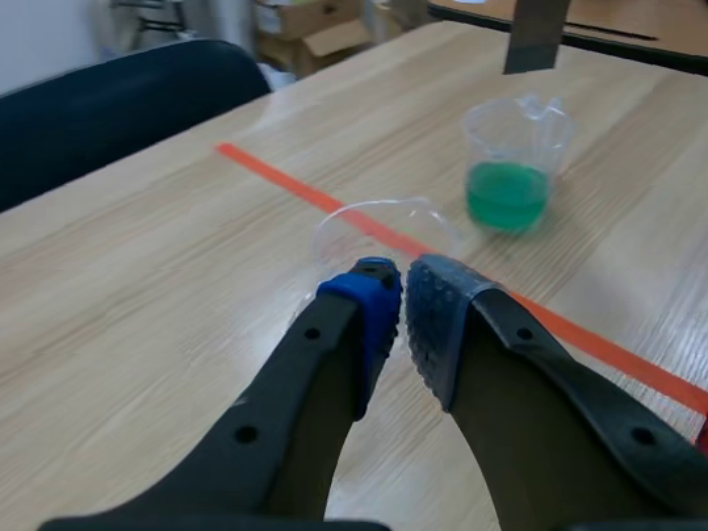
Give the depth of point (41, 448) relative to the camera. Roughly 326 millimetres from the viewpoint.
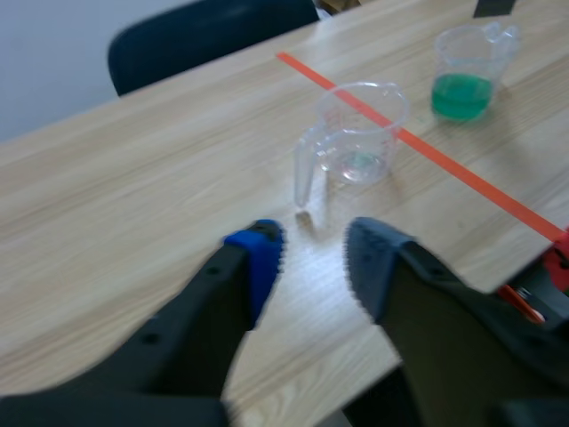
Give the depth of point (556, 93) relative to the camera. Roughly 476 millimetres from the viewpoint.
